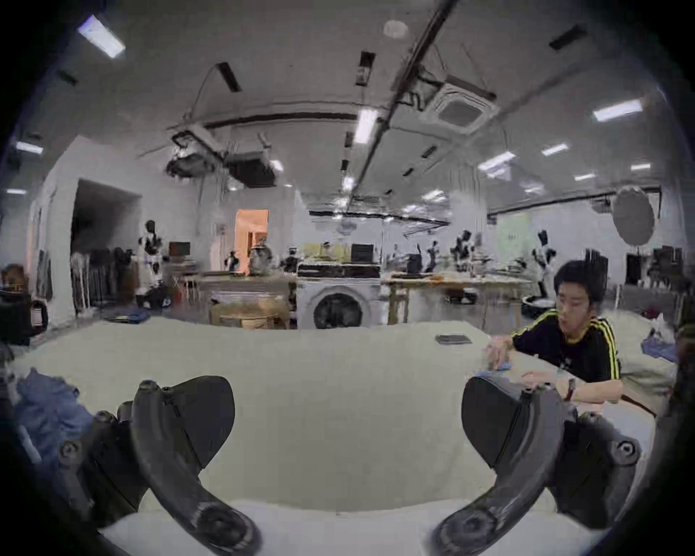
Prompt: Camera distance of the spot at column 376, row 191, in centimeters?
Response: 785.6cm

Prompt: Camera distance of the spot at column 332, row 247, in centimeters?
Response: 787.6cm

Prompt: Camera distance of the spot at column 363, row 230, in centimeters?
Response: 803.0cm

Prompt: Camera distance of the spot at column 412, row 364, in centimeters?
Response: 59.7cm

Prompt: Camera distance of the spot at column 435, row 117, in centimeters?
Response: 250.3cm

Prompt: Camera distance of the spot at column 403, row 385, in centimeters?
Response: 49.1cm

